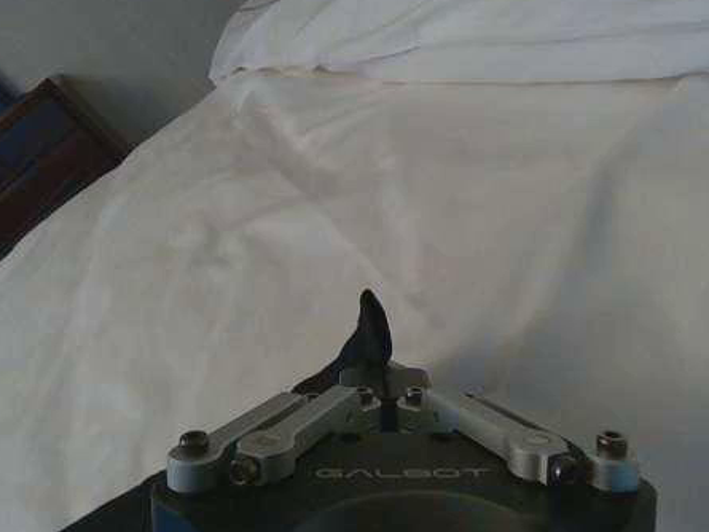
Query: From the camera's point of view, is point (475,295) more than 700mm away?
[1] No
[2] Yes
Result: [1]
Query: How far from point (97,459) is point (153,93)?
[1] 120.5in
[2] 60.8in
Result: [1]
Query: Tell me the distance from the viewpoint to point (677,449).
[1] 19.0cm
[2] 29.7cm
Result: [1]
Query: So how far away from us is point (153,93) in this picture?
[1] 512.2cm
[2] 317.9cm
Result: [2]
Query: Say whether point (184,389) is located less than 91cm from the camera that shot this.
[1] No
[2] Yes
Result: [2]
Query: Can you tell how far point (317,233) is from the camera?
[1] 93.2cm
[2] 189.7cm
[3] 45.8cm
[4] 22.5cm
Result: [3]
